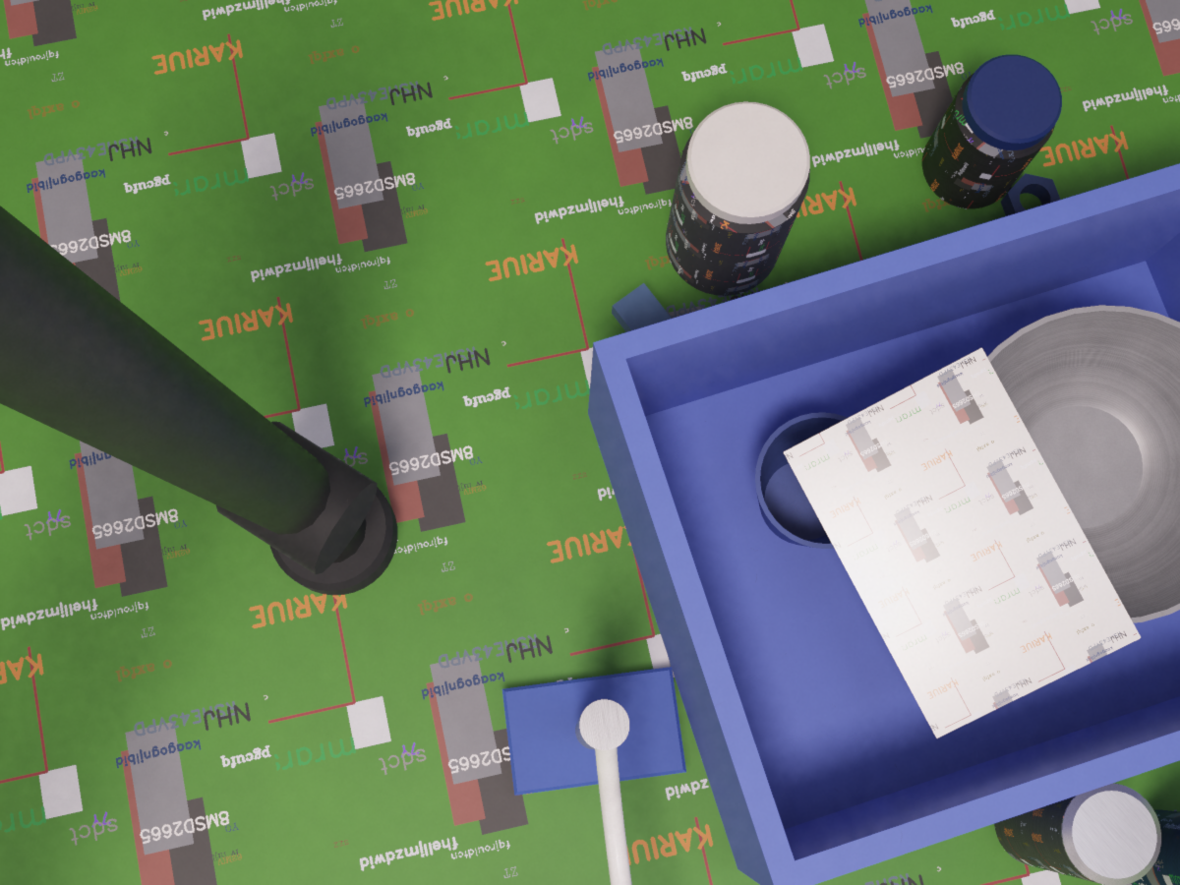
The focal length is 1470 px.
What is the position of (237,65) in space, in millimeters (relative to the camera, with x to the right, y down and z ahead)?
(-240, -257, 999)

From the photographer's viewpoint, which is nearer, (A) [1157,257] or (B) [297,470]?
(B) [297,470]

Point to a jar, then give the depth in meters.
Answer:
[991, 131], 0.880 meters

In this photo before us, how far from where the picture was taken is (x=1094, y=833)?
0.776 meters

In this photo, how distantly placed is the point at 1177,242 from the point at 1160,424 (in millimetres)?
141

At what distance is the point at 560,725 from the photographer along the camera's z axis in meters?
0.899

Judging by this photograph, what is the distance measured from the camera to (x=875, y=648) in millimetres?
924

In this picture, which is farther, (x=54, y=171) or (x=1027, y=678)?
(x=54, y=171)

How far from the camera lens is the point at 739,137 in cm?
83.9

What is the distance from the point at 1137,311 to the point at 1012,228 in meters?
0.085

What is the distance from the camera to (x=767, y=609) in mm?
928

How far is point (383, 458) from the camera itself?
0.946m

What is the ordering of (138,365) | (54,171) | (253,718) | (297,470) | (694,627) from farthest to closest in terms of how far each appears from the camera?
(54,171)
(253,718)
(694,627)
(297,470)
(138,365)

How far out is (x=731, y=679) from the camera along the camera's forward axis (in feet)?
2.471

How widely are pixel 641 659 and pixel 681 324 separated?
24.0cm

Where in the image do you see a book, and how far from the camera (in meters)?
(961, 544), 0.799 meters

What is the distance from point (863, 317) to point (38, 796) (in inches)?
22.81

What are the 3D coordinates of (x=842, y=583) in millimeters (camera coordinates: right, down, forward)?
(160, 90, 932)

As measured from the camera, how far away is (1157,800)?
2.990ft
